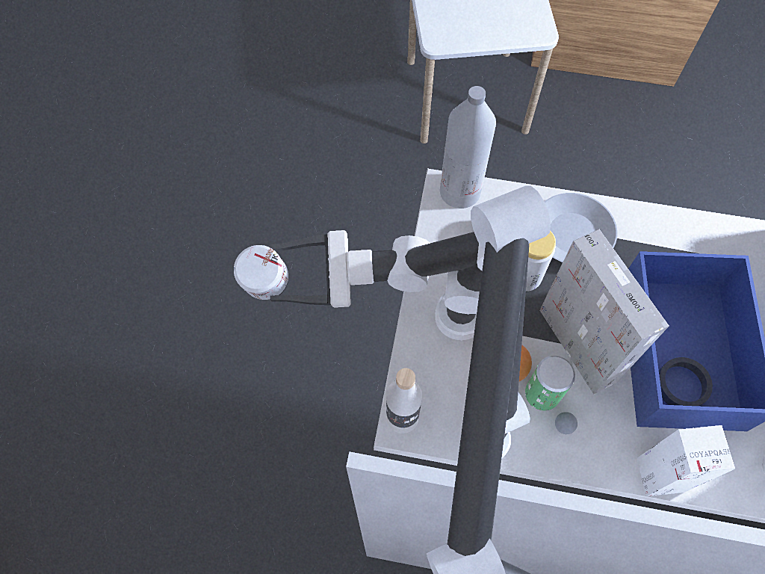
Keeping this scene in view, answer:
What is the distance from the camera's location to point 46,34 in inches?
113.82

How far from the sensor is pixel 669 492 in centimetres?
124.2

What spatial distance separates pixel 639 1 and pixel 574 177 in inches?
24.48

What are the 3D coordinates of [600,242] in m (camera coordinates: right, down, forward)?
(0.352, -0.072, 1.163)

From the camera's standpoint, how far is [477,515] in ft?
2.508

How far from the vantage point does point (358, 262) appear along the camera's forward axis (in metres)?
1.321

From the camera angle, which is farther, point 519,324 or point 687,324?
point 687,324

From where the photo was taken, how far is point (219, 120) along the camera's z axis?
2.700 meters

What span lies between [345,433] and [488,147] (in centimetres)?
113.4

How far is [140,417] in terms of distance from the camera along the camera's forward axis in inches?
86.94

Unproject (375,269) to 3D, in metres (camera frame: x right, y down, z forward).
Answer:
(-0.013, -0.032, 1.324)

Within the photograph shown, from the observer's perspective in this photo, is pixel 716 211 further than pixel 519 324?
Yes

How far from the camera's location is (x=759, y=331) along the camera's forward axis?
126.9 cm

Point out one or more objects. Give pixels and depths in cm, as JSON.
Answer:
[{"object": "jar", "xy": [261, 272], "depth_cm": 130.9}, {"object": "can", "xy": [550, 383], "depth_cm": 122.6}]

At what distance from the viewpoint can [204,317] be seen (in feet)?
7.719

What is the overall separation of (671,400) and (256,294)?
784 mm

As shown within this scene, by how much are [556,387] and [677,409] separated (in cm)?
20.3

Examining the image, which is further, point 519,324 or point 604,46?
point 604,46
